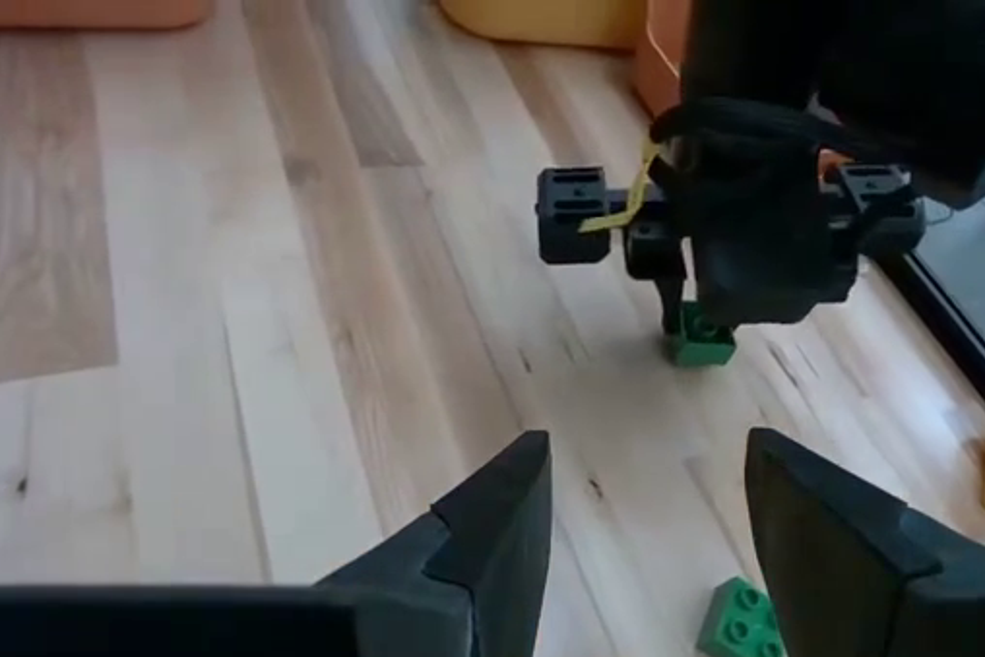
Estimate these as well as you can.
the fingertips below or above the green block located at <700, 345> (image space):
below
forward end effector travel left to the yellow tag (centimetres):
19.0
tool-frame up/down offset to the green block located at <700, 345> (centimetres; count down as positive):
6.7
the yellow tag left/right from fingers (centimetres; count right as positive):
-0.4
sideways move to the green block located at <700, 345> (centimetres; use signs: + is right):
5.4
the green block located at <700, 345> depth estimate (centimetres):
35.7
